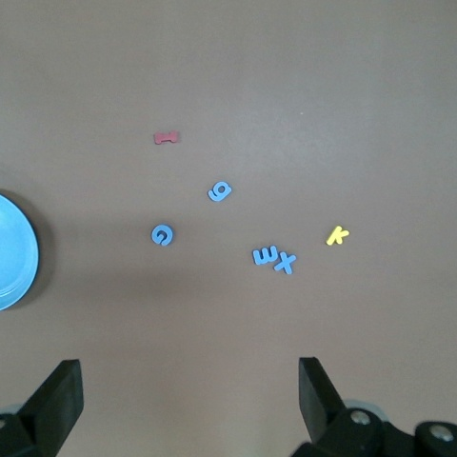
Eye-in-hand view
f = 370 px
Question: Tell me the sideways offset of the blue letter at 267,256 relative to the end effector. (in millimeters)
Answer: right 96

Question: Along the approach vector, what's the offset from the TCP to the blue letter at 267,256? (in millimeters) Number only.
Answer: 417

